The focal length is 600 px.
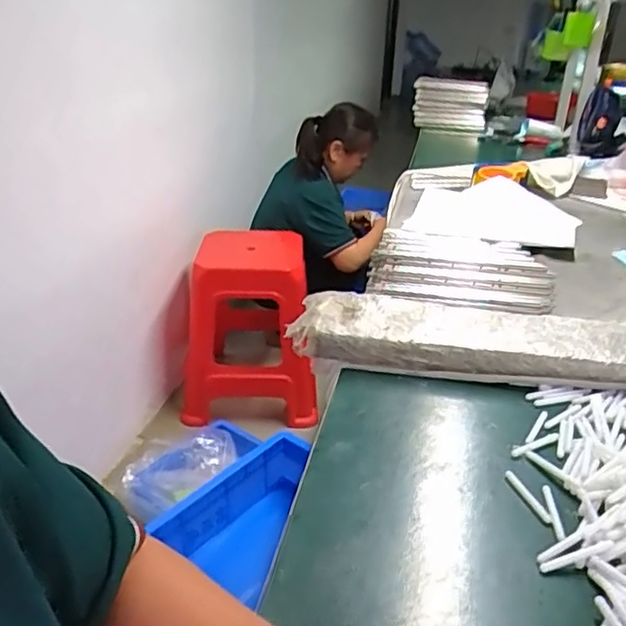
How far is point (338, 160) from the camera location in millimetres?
1754

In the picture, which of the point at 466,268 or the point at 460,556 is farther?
the point at 466,268

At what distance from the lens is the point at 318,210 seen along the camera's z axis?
1802mm

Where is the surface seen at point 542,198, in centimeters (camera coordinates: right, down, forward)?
(48.0, -24.0, 125.7)

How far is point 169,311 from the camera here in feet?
5.363

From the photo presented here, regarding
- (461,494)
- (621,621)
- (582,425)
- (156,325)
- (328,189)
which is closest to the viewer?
(621,621)

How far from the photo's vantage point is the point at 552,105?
2.299m

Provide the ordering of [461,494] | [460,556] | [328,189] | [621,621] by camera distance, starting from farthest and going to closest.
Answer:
[328,189] → [461,494] → [460,556] → [621,621]

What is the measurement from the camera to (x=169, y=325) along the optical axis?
1658mm

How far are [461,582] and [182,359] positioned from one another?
134.3cm

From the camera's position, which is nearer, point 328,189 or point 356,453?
point 356,453

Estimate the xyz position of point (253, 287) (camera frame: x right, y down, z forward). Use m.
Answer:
(-0.148, -0.063, 1.499)

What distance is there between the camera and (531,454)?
560 millimetres

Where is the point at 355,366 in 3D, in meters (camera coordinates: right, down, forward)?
(0.048, 0.061, 0.687)

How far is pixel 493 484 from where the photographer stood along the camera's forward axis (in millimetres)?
526

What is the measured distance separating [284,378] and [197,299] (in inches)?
12.87

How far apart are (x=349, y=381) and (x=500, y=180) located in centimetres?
79.2

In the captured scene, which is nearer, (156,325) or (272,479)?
(272,479)

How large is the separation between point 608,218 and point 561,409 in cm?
71.7

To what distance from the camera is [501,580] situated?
44.1 cm

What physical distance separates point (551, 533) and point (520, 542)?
3.2 centimetres

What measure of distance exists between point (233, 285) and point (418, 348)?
2.996 ft

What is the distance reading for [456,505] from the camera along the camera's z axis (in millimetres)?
503
